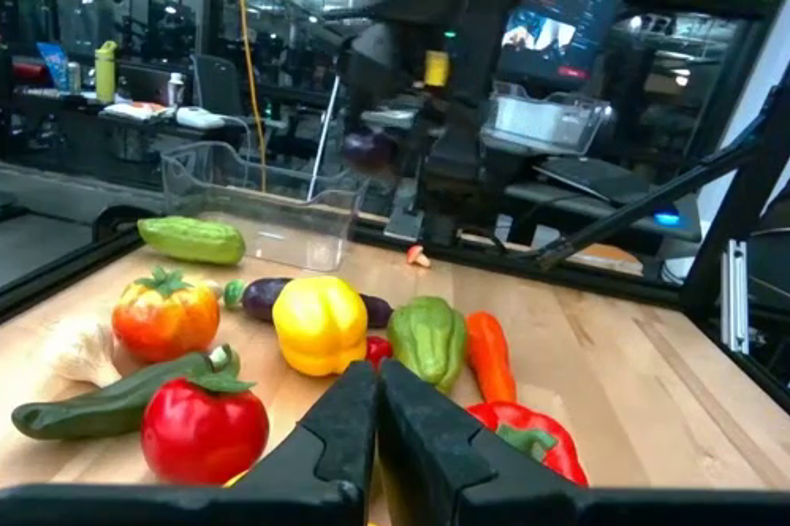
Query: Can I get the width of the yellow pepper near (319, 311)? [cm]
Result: 7.5 cm
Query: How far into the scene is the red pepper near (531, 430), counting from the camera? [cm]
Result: 27.3 cm
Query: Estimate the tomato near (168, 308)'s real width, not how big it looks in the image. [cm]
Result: 7.7 cm
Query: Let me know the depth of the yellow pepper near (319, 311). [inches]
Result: 16.0 in
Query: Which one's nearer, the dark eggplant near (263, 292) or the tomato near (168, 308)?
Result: the tomato
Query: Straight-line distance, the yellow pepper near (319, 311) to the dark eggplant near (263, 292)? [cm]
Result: 9.9 cm
